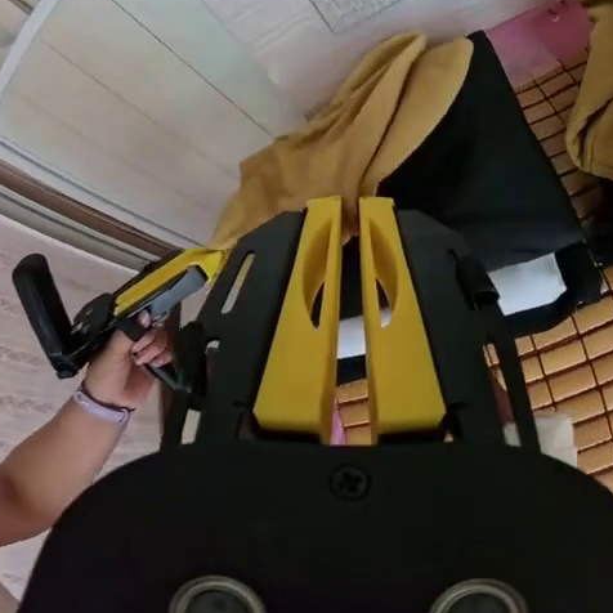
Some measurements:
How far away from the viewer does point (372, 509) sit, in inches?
Looks like 2.0 in.
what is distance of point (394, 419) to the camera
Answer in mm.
Estimated at 66 mm.
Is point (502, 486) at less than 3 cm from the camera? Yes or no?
no
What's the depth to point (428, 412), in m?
The camera is 0.065 m from point (428, 412).
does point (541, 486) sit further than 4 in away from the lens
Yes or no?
no
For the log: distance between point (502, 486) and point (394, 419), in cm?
Estimated: 2.2 cm.
